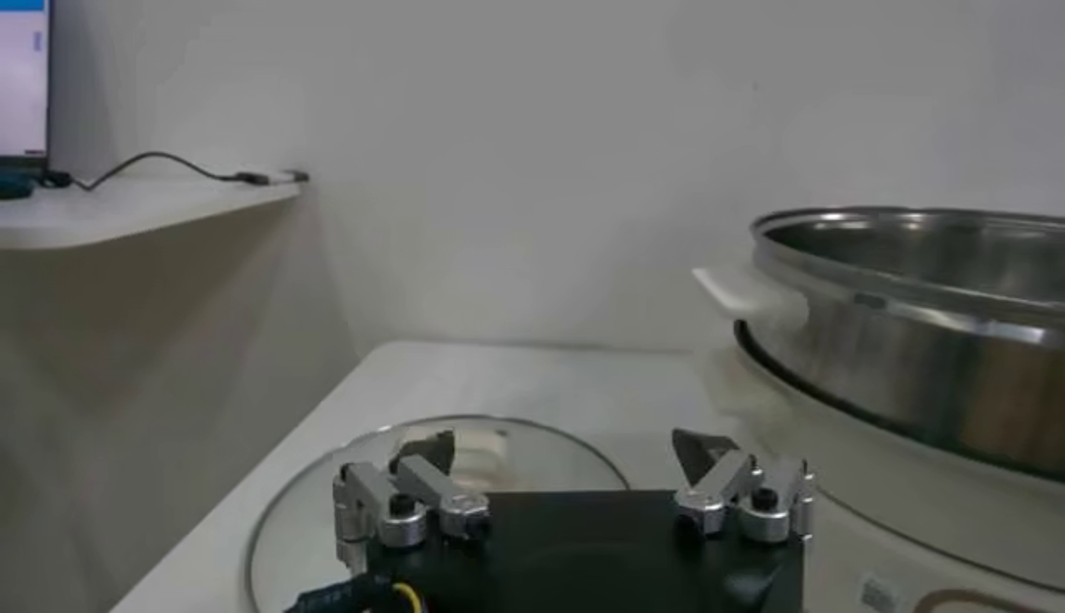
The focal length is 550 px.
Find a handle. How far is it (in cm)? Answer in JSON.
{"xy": [756, 299], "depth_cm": 29.3}
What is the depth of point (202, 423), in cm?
83.4
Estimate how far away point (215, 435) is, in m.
0.84
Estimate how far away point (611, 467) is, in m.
0.47
